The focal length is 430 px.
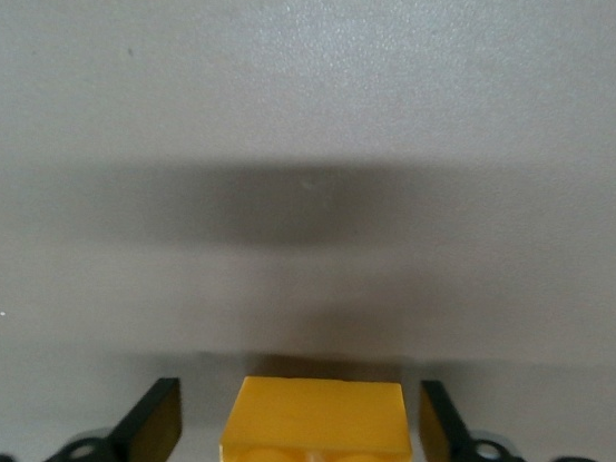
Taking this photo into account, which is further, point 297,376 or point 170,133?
point 297,376

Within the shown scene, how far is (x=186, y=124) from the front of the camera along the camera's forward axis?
5.85 inches

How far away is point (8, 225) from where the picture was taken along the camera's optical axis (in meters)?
0.163

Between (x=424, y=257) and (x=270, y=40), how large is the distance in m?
0.091

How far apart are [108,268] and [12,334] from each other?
0.051m

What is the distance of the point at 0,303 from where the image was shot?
0.172 m

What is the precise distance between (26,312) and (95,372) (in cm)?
3.5

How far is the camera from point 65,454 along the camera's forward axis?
0.350ft

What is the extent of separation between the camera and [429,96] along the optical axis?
14.0 centimetres

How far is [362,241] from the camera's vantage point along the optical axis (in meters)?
0.154

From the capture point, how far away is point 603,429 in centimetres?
16.6

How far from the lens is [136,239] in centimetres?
16.1

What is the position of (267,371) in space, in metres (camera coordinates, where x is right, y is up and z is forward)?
(-0.016, -0.055, 0.171)

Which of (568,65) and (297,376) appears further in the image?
(297,376)

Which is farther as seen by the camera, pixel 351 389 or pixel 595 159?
pixel 351 389

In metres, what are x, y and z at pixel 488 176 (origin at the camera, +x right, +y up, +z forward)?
(0.062, 0.019, 0.145)

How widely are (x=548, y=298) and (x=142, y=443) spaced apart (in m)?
0.143

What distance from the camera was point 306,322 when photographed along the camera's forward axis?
164mm

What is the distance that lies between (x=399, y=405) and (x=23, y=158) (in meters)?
0.161

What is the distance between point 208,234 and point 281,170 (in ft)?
0.116

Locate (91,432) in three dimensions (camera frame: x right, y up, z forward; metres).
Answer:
(-0.089, -0.083, 0.181)
